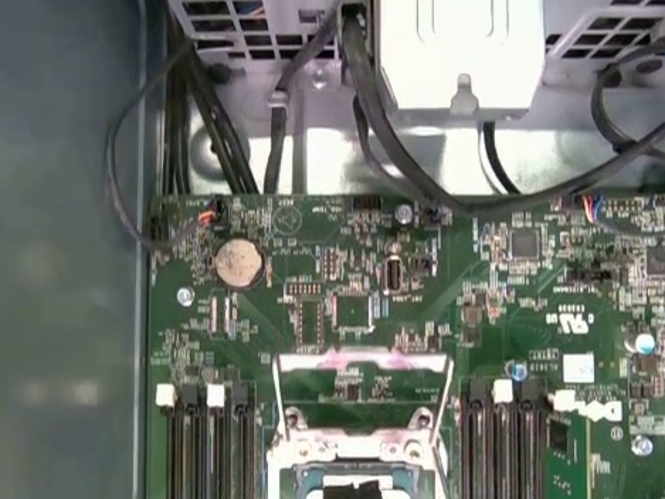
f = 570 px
How far back from the lens is the cpu cover near 362,359? Use a full sentence.
The cpu cover near 362,359 appears at a camera distance of 23.9 cm.

Say how far the cpu cover near 362,359 is from pixel 104,251. Use a full sentence.
The straight-line distance between the cpu cover near 362,359 and pixel 104,251 is 11.2 cm.

What's the distance between pixel 308,339 and pixel 393,115? Use a full sentence.
From pixel 308,339 to pixel 393,115 it is 10.7 cm.

